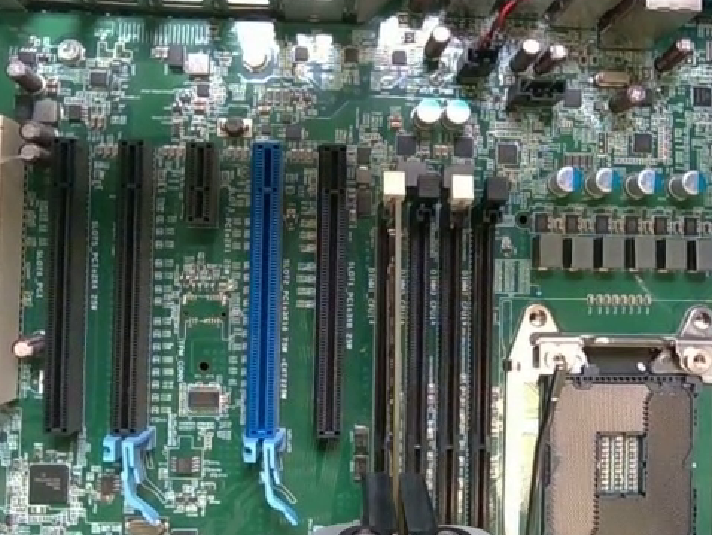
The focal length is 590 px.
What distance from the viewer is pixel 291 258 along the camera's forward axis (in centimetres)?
19.0

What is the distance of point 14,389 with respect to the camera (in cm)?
17.9

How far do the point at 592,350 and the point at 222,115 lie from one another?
5.66 inches

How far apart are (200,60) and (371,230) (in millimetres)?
78

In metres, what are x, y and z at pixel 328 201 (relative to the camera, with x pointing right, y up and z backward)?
(-0.009, 0.020, -0.183)

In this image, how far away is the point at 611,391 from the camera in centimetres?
19.3

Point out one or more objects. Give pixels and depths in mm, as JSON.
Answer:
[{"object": "open CPU socket", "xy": [617, 461], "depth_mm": 192}]

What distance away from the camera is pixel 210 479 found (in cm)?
18.5

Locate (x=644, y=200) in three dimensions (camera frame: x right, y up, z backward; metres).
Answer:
(0.097, 0.022, -0.197)

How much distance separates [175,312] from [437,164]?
3.84 inches

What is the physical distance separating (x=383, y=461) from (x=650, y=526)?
3.58 inches

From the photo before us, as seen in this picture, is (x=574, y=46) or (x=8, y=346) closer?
(x=8, y=346)

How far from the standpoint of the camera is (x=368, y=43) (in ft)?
0.64

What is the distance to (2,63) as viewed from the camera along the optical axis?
186 mm

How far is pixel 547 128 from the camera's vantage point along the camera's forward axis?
0.644 feet

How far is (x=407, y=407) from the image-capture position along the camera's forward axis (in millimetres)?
188
